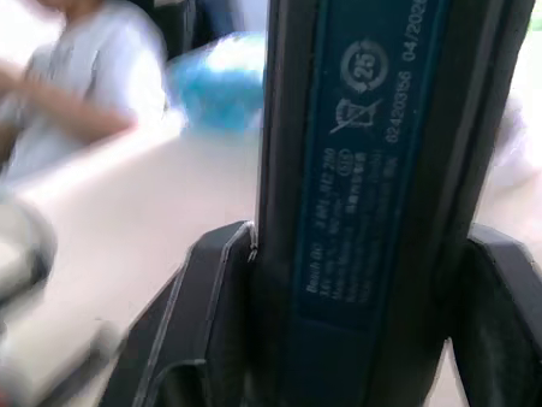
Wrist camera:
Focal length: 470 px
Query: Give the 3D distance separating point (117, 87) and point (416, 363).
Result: 36.9 inches
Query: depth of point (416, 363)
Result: 2.9 inches
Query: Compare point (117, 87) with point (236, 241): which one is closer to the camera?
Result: point (236, 241)
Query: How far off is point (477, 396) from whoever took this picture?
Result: 2.7 inches
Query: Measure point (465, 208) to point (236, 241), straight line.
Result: 1.5 inches
